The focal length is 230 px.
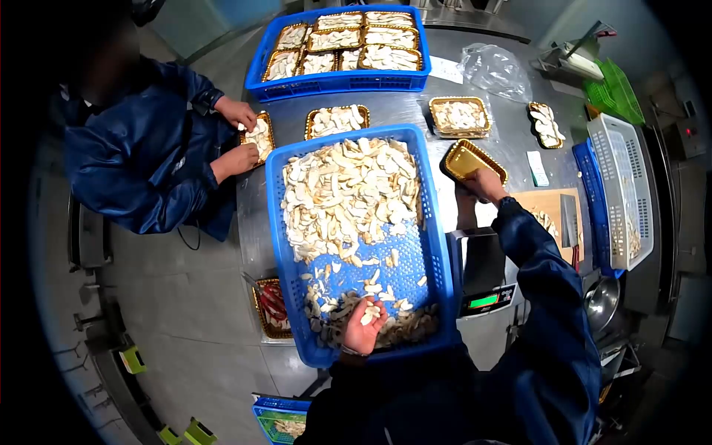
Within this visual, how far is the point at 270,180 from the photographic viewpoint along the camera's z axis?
1.740 feet

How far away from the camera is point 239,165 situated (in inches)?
20.23

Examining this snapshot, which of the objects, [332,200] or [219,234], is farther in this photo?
[219,234]

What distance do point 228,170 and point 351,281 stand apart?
44.4 centimetres

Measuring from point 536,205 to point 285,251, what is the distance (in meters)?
0.759

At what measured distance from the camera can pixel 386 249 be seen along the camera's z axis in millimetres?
614

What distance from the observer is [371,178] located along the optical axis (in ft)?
1.767

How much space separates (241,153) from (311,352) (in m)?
0.571

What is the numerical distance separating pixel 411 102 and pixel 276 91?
44.3 cm

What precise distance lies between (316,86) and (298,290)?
61.3cm

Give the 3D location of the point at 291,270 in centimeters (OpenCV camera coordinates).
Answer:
(-21.6, 12.6, 56.6)

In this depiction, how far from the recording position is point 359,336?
15.93 inches

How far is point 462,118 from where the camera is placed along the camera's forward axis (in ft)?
1.983

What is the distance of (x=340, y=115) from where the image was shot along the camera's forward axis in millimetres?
618

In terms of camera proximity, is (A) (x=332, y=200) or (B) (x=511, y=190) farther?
(B) (x=511, y=190)

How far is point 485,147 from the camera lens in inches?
25.38

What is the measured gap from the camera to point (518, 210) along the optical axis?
405mm

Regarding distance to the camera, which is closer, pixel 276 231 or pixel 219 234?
pixel 276 231

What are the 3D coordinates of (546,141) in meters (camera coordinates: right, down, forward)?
(0.614, -0.285, 0.595)

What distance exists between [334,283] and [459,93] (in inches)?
29.02

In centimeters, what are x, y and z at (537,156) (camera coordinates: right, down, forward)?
(57.6, -23.1, 62.1)
